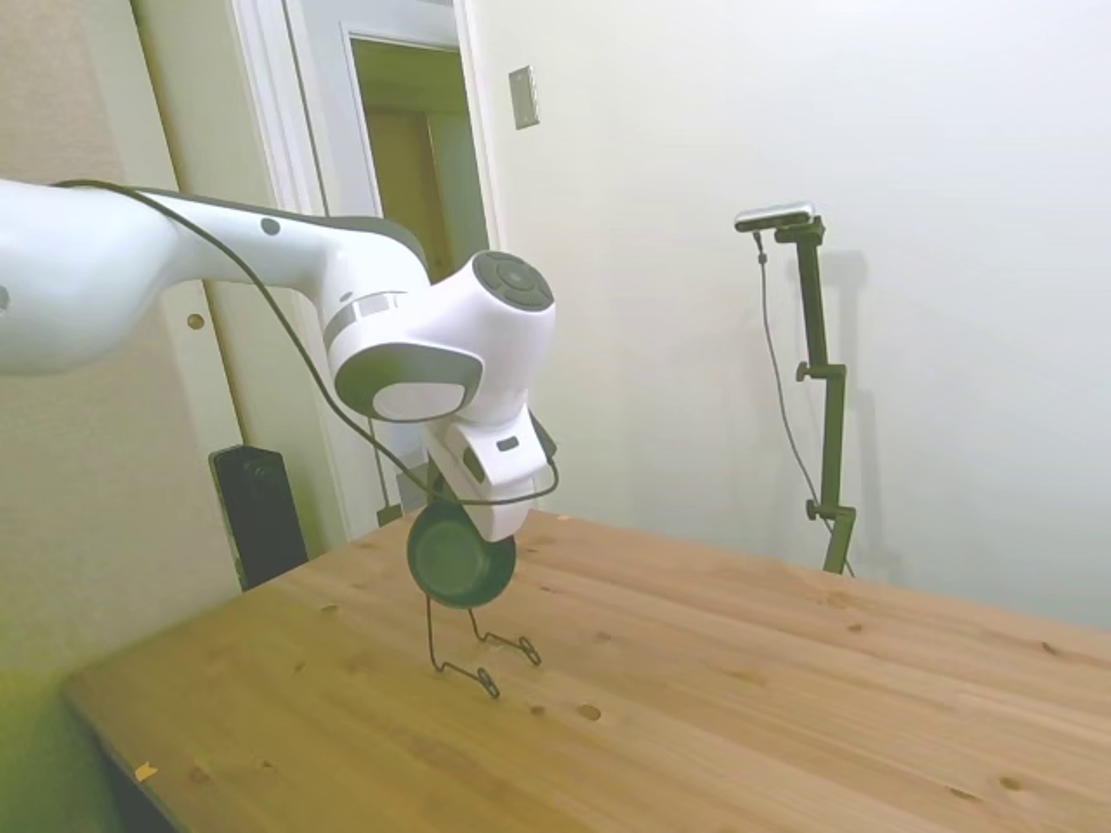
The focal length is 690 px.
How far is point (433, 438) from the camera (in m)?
0.689
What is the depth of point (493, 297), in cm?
50.4
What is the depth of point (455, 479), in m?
0.674
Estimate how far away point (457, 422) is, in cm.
59.7
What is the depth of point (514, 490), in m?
0.623
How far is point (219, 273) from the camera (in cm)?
51.3
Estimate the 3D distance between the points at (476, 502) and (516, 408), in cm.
10.8
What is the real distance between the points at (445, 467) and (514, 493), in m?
0.098
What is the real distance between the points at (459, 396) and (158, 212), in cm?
23.3
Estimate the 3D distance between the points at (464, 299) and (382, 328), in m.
0.063
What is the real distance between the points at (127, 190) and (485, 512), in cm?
37.5
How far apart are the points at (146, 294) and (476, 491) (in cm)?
32.1
